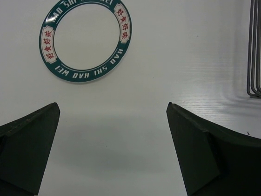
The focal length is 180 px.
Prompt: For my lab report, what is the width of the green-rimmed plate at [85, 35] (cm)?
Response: ~18.4 cm

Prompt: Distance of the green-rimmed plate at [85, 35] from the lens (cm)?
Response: ~34.7 cm

